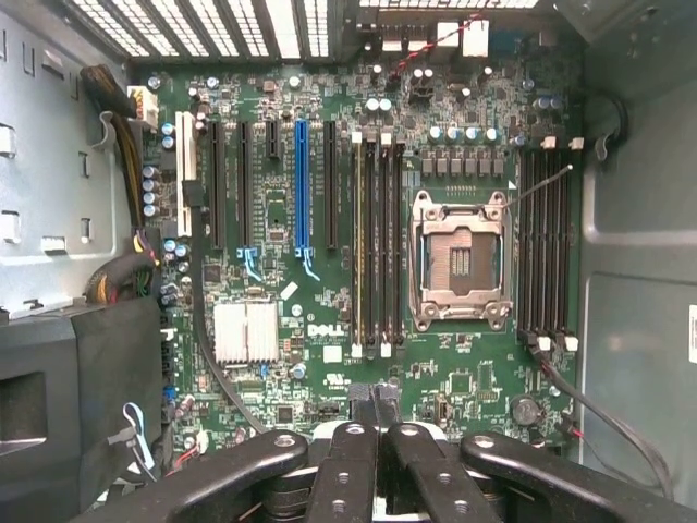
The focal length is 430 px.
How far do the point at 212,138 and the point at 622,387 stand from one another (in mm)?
324

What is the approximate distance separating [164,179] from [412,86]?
19.2 cm

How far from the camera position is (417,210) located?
315 millimetres

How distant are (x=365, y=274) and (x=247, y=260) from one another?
85 millimetres

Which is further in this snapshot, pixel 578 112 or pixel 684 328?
pixel 578 112

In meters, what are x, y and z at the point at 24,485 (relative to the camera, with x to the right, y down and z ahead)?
(-0.140, 0.094, 0.184)

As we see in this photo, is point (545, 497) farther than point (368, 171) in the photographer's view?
No

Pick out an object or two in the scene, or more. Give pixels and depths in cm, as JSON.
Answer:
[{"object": "empty processor socket", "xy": [459, 262], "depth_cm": 31.7}, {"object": "motherboard", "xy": [272, 360], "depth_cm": 31.3}]

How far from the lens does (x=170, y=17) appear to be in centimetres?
24.3

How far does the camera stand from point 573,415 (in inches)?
13.00

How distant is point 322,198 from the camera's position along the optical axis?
0.314 meters

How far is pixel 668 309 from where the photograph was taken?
0.790 ft

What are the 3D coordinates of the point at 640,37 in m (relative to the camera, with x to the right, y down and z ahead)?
(0.174, -0.136, 0.252)

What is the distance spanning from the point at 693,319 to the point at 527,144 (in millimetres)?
151

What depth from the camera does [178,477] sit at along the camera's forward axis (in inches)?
3.34

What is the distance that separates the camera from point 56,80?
0.226 meters

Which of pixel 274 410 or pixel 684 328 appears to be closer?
pixel 684 328

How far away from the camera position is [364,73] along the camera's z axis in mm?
310
